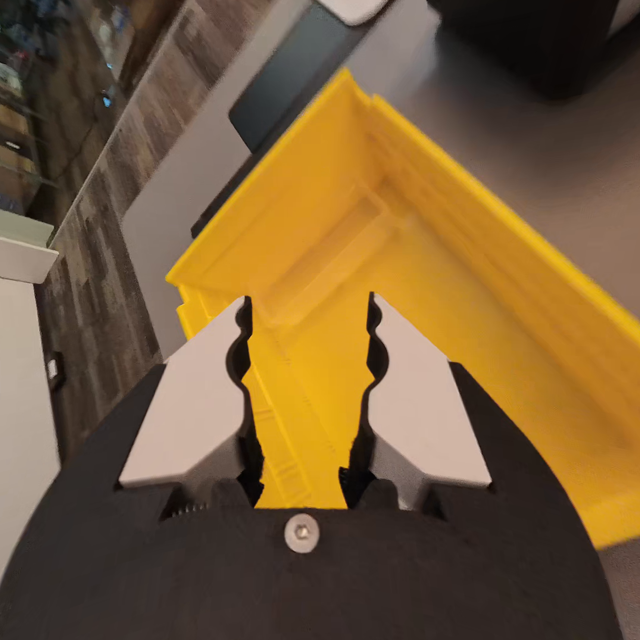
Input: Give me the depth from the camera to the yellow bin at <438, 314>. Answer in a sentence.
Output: The camera's distance to the yellow bin at <438, 314> comes out to 9.7 inches.
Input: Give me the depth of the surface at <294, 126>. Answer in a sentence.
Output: The camera's distance to the surface at <294, 126> comes out to 8.4 inches.
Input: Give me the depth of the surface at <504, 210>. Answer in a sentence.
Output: The camera's distance to the surface at <504, 210> comes out to 5.6 inches.
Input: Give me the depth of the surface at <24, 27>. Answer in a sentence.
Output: The camera's distance to the surface at <24, 27> comes out to 127.3 inches.
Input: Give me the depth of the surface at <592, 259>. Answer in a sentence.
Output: The camera's distance to the surface at <592, 259> comes out to 8.0 inches.
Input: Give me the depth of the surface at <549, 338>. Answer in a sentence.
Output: The camera's distance to the surface at <549, 338> comes out to 7.5 inches.
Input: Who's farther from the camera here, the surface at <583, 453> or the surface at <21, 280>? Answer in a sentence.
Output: In terms of distance to the camera, between the surface at <583, 453> and the surface at <21, 280> the larger belongs to the surface at <21, 280>.
